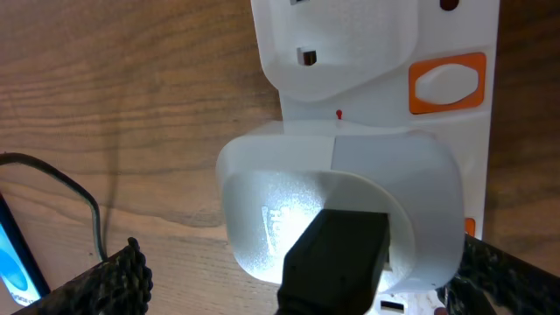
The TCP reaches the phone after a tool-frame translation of 26.6 cm left, 15.9 cm down and 14.2 cm forward.
